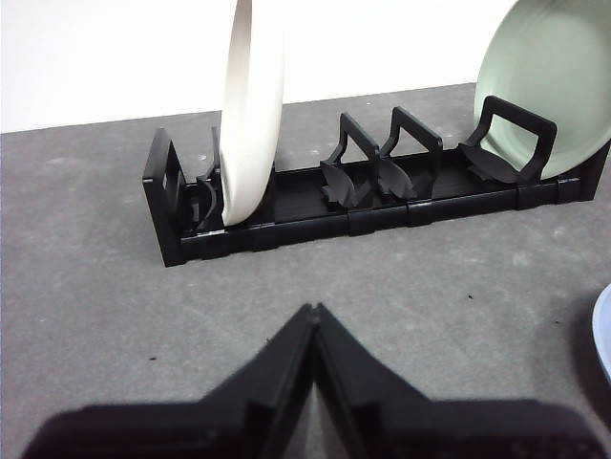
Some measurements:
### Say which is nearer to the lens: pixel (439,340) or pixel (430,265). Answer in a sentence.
It looks like pixel (439,340) is nearer.

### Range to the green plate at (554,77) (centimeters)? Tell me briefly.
42.4 centimetres or so.

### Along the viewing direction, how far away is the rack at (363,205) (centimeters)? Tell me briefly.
Roughly 37.6 centimetres.

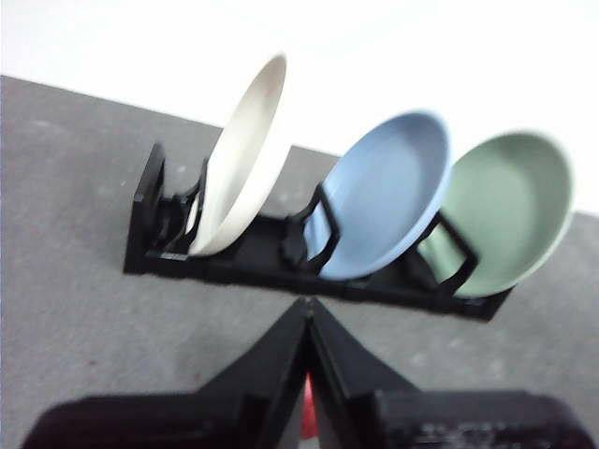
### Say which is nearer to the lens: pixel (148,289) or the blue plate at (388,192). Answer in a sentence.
It looks like pixel (148,289) is nearer.

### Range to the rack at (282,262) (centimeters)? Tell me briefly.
45.4 centimetres or so.

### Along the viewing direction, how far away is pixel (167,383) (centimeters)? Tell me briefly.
Roughly 29.9 centimetres.

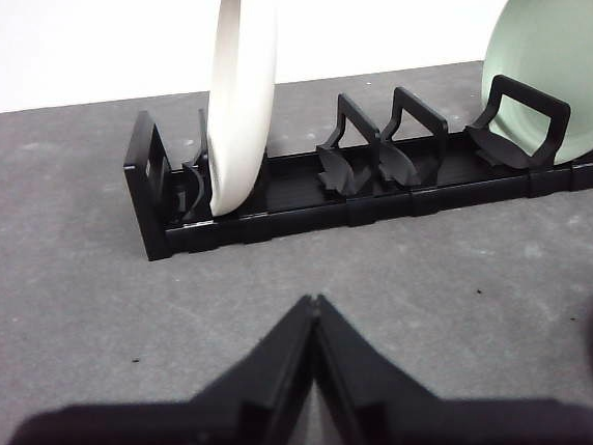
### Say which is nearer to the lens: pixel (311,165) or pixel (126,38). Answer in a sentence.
It looks like pixel (311,165) is nearer.

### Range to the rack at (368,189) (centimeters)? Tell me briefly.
37.5 centimetres or so.

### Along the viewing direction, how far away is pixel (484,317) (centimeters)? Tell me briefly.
Roughly 28.6 centimetres.

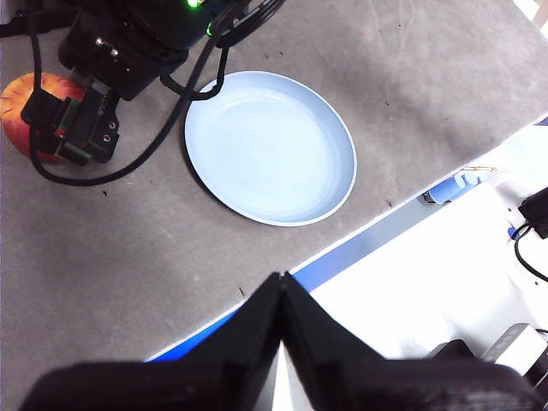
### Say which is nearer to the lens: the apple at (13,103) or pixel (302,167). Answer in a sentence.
It looks like the apple at (13,103) is nearer.

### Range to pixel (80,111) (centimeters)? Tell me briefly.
30.3 centimetres or so.

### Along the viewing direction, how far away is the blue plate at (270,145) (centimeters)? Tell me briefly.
Roughly 44.3 centimetres.

